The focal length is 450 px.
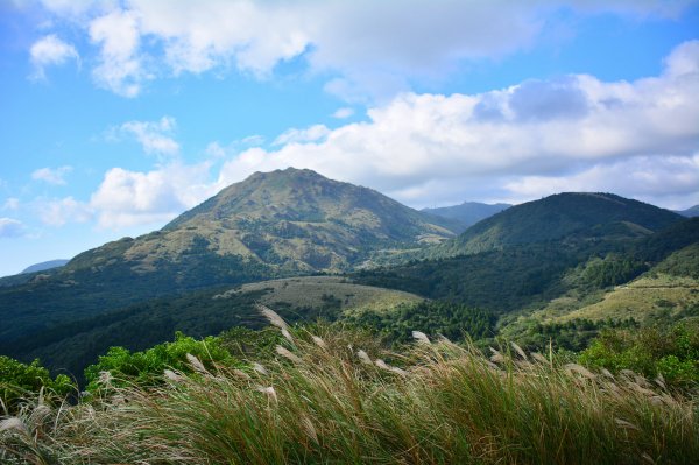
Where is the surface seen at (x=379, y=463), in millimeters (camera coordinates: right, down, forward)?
(187, 1455, 2809)

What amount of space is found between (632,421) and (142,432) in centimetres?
359

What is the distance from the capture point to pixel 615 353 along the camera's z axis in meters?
28.4

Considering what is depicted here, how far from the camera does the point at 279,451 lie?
8.54 feet

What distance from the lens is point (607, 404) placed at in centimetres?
369

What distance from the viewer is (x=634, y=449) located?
10.7ft

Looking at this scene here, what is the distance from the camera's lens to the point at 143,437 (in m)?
2.93

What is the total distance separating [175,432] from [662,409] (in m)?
3.70

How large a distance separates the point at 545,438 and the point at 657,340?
34.2 metres

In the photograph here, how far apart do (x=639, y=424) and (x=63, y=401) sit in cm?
438

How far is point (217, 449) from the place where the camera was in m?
2.68

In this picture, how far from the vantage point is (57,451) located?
2.64 meters

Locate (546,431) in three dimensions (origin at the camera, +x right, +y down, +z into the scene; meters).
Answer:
(1.38, 1.39, 3.12)

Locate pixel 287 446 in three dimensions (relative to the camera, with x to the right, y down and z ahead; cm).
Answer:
(-40, 136, 282)

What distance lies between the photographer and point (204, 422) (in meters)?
2.80

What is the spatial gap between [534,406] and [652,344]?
33.6 meters

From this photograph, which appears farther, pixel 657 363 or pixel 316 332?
pixel 657 363

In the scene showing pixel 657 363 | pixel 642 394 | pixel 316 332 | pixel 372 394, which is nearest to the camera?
pixel 372 394

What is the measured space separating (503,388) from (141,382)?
12.8ft

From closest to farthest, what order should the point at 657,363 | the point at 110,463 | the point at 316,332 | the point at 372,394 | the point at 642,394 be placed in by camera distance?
1. the point at 110,463
2. the point at 372,394
3. the point at 642,394
4. the point at 316,332
5. the point at 657,363

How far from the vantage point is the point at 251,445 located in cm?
260

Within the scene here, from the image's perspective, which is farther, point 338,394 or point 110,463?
point 338,394

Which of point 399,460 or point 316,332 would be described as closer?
point 399,460
